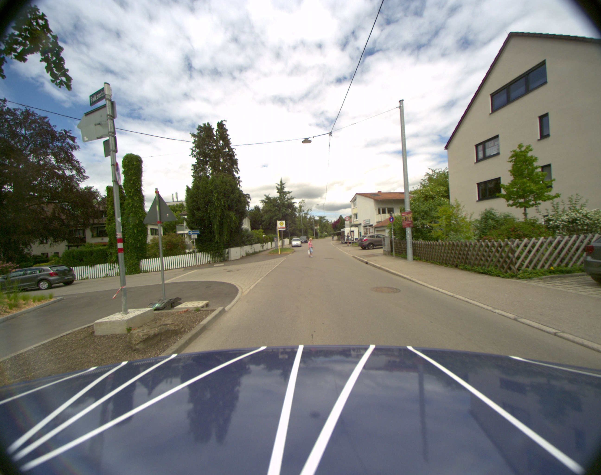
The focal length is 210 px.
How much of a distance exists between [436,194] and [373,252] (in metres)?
12.7

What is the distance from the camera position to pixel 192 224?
17417 millimetres

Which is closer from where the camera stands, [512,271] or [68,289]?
[512,271]

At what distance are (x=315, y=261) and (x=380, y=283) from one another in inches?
310

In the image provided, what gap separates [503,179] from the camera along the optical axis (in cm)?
1359

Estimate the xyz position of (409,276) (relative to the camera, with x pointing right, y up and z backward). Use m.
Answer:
(4.34, -1.47, -8.48)

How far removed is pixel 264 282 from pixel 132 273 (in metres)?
13.5

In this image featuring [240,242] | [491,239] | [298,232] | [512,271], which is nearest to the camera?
[512,271]

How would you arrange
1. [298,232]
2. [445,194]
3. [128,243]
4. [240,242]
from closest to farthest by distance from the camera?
[128,243]
[240,242]
[445,194]
[298,232]

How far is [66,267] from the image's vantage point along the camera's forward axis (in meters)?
13.8

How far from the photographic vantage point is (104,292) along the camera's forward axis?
1043cm

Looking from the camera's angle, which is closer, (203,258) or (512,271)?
(512,271)

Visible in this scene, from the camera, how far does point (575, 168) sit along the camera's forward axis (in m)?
10.5

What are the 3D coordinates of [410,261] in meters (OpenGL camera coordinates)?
(5.75, -1.15, -11.18)

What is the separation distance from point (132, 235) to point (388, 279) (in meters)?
17.8

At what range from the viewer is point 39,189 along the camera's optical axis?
76.5 ft

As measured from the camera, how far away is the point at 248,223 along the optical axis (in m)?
44.1

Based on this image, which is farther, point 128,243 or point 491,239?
point 128,243

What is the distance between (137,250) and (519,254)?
2123 centimetres

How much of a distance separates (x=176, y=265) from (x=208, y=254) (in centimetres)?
247

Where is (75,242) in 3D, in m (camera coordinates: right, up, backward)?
(-28.58, -0.32, -26.63)

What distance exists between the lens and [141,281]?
12862mm

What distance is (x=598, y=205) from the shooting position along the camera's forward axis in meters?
9.86
